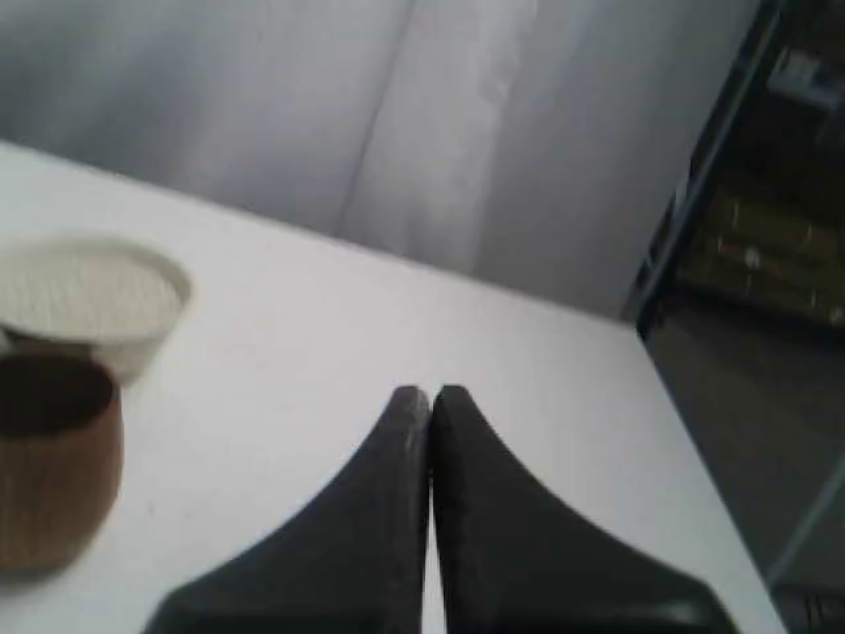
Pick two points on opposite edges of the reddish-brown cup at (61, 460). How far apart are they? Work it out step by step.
Actual size ≈ 9.5 cm
Edge pixels: (61, 355), (61, 564)
Apparent size = 564 − 355 = 209 px
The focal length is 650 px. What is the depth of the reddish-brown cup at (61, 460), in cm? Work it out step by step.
Distance = focal length × actual size ÷ apparent size = 650 × 9.5 ÷ 209 = 29.5 cm
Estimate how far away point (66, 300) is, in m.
0.39
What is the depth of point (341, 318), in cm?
55.9
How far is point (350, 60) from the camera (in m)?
0.81
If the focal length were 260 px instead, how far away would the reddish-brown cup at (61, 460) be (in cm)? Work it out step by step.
Distance = focal length × actual size ÷ apparent size = 260 × 9.5 ÷ 209 = 11.8 cm
